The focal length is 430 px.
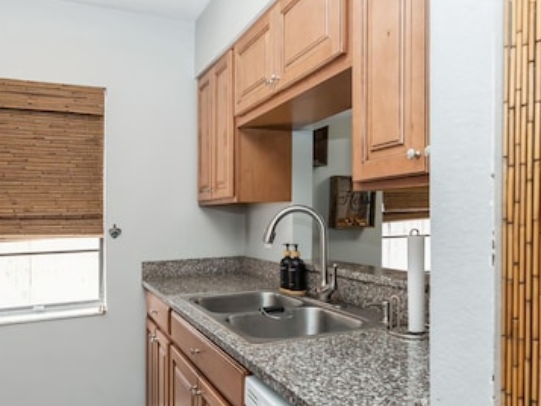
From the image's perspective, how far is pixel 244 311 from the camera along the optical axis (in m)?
2.31

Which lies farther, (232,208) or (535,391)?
(232,208)

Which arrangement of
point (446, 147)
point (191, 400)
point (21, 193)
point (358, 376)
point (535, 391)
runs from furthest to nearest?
point (21, 193), point (191, 400), point (358, 376), point (446, 147), point (535, 391)

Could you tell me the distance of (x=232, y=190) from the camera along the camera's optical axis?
7.98 feet

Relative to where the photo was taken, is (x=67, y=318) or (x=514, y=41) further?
(x=67, y=318)

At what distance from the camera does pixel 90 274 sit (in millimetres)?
2759

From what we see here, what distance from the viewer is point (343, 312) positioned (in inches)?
71.3

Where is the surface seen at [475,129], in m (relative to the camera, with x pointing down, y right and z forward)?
(-0.10, 0.27, 0.59)

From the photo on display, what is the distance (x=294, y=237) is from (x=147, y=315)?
110 centimetres

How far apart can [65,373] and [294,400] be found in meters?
2.09

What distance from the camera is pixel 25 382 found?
8.05 feet

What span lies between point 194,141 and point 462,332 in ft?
8.42

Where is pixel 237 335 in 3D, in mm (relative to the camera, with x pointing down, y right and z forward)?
(457, -119, 1482)

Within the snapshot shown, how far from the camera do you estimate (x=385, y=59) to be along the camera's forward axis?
1.26 meters

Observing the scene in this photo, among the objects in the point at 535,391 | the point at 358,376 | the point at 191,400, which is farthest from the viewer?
the point at 191,400

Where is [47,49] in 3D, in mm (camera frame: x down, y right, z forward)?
(-931, -1355, 2561)

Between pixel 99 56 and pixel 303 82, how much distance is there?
1.63 metres

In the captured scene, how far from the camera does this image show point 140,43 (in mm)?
2810

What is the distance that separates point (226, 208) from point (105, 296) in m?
0.99

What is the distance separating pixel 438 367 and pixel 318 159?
1914mm

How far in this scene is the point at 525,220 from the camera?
531 mm

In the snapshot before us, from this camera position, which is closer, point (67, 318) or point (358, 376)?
point (358, 376)

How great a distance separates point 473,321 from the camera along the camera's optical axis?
1.93 feet
